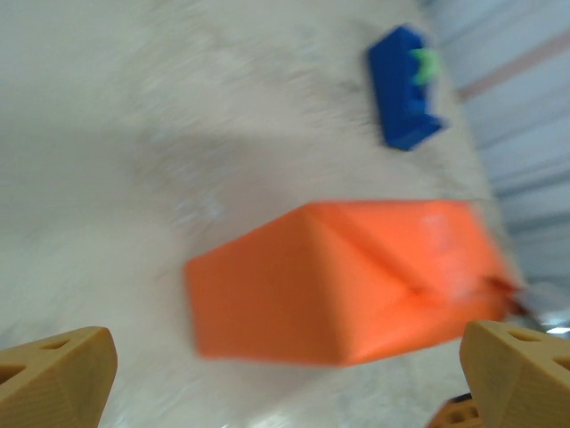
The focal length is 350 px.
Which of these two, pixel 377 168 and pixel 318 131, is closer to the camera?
pixel 318 131

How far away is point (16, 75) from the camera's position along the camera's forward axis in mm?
234

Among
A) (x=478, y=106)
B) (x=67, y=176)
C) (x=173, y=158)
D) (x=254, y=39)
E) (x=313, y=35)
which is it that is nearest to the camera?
(x=67, y=176)

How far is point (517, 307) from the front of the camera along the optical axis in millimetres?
207

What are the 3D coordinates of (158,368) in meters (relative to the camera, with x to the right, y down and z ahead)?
(-0.084, 0.106, 0.237)

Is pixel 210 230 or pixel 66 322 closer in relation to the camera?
pixel 66 322

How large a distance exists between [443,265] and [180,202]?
19.5 centimetres

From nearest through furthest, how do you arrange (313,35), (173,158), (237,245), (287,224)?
(287,224), (237,245), (173,158), (313,35)

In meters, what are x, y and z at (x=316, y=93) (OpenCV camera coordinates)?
(0.042, -0.145, 0.419)

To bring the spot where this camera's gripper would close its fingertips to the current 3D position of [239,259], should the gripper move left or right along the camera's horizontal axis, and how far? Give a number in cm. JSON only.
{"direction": "left", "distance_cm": 2.7}

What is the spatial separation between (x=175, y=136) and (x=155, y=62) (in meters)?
0.069

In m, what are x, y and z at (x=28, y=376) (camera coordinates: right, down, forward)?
(-0.049, 0.031, 0.067)

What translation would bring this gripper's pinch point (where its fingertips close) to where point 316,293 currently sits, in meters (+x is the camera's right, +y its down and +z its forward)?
(0.013, 0.000, 0.060)

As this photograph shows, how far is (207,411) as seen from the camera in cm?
24.9

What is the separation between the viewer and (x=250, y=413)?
26.6 centimetres

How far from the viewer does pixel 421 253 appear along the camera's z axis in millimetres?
178

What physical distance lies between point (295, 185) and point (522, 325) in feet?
0.727

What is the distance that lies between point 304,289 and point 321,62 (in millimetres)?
364

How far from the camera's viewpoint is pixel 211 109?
1.057ft

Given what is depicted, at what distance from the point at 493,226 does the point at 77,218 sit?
0.641 metres

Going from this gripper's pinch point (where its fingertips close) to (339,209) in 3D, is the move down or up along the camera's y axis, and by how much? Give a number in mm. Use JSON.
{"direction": "up", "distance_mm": 37}

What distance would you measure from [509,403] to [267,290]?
121 mm

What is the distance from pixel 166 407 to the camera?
0.766ft

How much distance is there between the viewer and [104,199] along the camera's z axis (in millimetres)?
246

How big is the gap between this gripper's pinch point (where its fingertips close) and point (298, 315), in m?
0.071

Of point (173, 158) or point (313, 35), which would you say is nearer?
point (173, 158)

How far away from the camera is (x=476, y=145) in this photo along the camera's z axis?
0.736m
